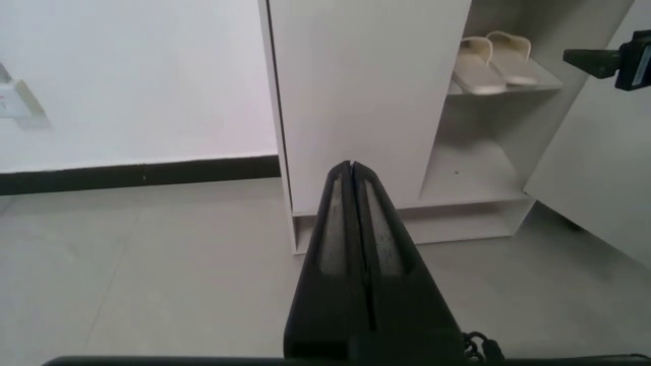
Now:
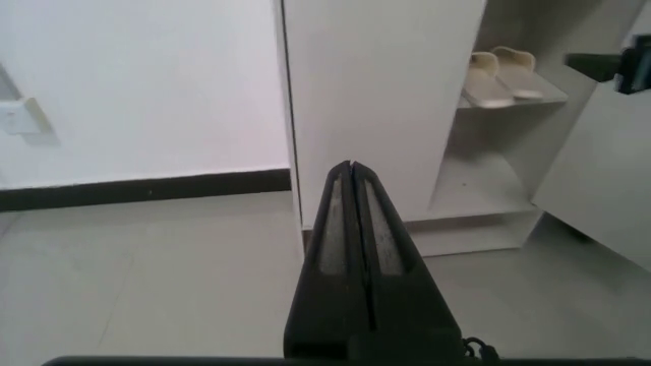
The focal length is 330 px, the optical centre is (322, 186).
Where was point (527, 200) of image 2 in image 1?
[520, 189]
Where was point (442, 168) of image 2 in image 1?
[433, 156]
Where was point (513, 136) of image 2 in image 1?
[507, 124]
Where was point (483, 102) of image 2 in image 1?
[476, 88]
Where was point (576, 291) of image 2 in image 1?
[565, 279]
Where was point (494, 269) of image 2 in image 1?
[485, 257]
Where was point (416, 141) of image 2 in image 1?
[406, 128]
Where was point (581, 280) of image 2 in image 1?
[571, 268]
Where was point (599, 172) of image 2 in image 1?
[591, 161]
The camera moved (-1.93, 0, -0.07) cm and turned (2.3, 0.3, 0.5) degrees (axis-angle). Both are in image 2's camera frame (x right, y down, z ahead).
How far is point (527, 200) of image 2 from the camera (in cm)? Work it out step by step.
Same point in image 1: (520, 189)
Lens distortion: small
With the camera's turn undone = (520, 189) rotated by (-2.3, -0.3, -0.5) degrees = (518, 201)
Disparity in x = 518 - 527 = -9 px, too small to triangulate
Depth by eye ≈ 59.5 cm
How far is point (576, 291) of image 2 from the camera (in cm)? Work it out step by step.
Same point in image 1: (565, 279)
Lens distortion: too large to triangulate
Depth by eye ≈ 62.3 cm
